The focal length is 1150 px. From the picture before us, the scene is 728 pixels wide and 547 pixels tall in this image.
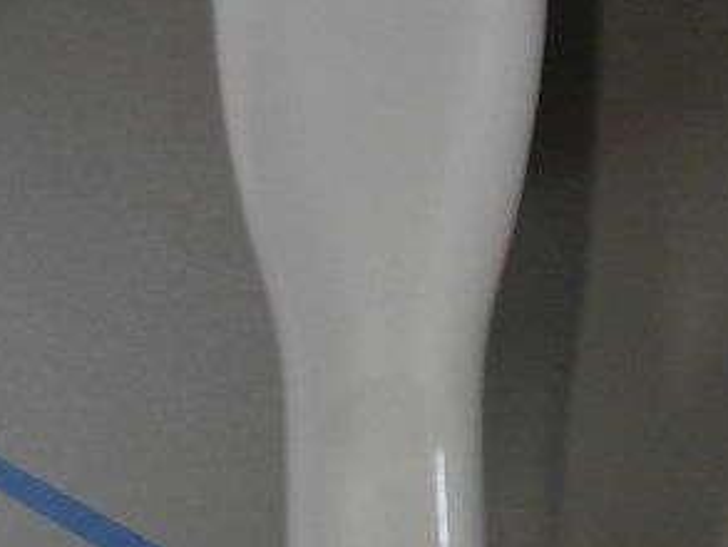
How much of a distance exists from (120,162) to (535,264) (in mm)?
99

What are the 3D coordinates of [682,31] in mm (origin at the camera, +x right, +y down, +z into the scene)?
(43, -33, 162)

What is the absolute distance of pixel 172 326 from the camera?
0.242 metres

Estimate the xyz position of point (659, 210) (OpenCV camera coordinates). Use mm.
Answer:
(42, -9, 169)

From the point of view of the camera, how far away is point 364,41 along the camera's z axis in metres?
0.131

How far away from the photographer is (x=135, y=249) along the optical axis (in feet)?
0.800

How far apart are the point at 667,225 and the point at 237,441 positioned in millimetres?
107

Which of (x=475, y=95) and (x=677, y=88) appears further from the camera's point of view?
(x=677, y=88)

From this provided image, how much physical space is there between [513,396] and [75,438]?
0.416 feet

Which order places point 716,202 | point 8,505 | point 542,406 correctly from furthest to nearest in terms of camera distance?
1. point 8,505
2. point 542,406
3. point 716,202

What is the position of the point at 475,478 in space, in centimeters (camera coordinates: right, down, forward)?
(1.3, 2.4, 13.2)

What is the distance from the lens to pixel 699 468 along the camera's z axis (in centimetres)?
17.4

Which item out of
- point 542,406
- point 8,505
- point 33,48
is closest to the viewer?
point 542,406

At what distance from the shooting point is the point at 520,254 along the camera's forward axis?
0.185 meters

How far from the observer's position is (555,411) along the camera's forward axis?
0.615 feet

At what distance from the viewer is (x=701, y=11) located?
160 millimetres

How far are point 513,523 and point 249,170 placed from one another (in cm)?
9.1

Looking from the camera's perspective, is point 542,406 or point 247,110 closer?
point 247,110

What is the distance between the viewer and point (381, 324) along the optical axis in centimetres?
13.0

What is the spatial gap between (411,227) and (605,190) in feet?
0.175

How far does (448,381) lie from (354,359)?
0.011 metres

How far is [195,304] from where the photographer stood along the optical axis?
0.773ft

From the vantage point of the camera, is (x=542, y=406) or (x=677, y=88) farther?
(x=542, y=406)
